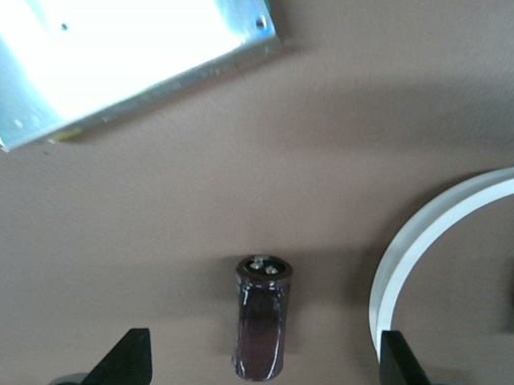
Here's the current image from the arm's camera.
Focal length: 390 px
Width of the brown capacitor please. Don't guess: give "N/A" if it isn't shown.
Approximately 2.5 centimetres.
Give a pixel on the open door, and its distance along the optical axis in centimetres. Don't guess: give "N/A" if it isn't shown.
N/A
